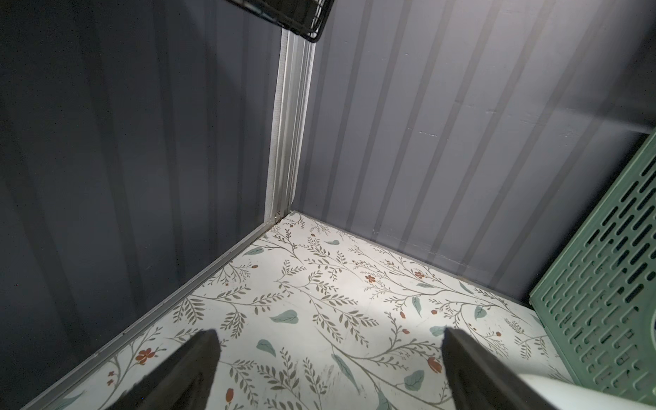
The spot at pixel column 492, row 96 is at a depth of 14 in.
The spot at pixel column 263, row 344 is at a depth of 10 in.
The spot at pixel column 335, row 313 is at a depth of 12 in.
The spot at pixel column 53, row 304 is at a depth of 8 in.
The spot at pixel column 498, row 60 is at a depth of 13 in.
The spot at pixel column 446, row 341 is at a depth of 4 in.
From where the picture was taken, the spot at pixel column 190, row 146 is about 11 in away.
